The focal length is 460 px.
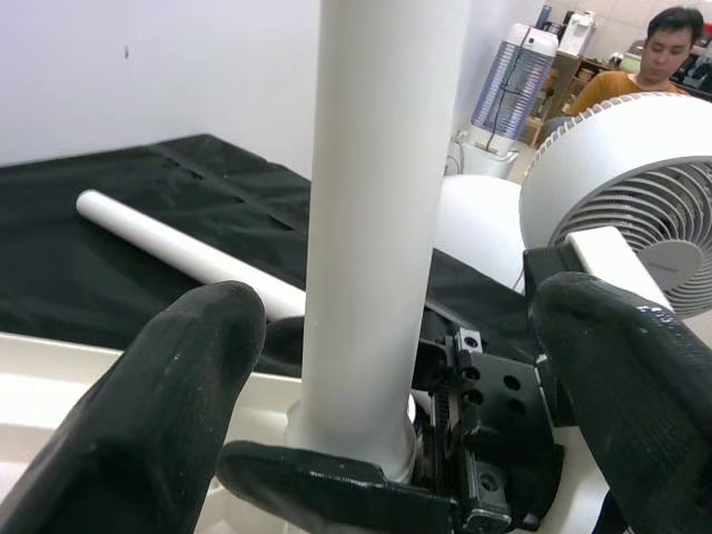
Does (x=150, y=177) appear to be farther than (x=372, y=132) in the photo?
Yes

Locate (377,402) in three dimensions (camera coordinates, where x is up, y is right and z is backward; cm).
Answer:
(-4.0, 0.5, -13.2)

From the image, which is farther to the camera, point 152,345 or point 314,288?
point 314,288

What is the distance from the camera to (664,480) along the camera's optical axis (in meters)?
0.06

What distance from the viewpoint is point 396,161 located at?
0.11 metres

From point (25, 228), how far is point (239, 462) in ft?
1.33

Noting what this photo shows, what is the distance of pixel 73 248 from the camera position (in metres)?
0.41

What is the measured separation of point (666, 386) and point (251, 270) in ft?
1.17

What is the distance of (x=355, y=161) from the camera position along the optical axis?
108mm

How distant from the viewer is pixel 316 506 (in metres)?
0.12

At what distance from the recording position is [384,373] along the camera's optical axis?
0.13 meters

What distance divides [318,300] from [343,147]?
4.2cm

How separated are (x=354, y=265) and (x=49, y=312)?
0.33 meters

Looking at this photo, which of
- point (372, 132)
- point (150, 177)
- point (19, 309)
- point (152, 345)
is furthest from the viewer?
point (150, 177)

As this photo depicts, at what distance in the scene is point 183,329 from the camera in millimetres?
70

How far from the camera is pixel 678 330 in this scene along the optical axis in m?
0.07

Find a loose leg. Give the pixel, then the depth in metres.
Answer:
(177, 251), 0.401 metres

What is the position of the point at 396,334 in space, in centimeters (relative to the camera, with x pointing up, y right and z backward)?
(-1.9, 1.0, -12.6)
